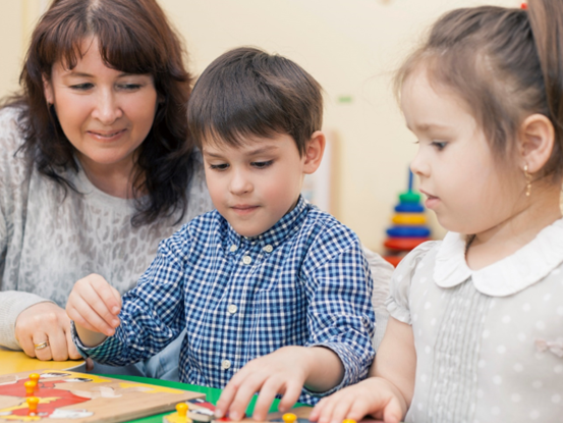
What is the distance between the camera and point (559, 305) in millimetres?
671

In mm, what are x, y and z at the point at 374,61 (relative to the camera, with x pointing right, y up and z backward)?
(448, 724, -3334)

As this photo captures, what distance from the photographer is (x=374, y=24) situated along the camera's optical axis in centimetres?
333

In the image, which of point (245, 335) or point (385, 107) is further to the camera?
point (385, 107)

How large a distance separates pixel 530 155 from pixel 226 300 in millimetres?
499

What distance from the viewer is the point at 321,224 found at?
3.33 ft

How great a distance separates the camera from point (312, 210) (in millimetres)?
1054

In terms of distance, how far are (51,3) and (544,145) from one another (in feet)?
3.40

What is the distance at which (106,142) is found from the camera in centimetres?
130

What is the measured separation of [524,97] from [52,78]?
0.94 m

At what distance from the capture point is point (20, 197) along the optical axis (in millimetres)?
1384

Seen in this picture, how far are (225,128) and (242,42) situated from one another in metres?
2.66

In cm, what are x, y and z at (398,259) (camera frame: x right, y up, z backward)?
(52, -21, -309)

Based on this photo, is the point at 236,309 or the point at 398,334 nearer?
the point at 398,334

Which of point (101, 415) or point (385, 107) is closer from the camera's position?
point (101, 415)

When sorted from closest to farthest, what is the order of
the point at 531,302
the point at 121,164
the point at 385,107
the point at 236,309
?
the point at 531,302, the point at 236,309, the point at 121,164, the point at 385,107

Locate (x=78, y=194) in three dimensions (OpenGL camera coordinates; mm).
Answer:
(-414, 35, -1397)

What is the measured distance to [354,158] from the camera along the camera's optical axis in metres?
3.37

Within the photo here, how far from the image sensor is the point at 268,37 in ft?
11.4

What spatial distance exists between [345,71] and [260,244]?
8.23 ft

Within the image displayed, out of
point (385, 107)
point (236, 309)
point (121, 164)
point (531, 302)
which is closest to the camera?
point (531, 302)

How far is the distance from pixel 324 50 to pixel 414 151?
69 cm

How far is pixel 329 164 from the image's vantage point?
3318 millimetres
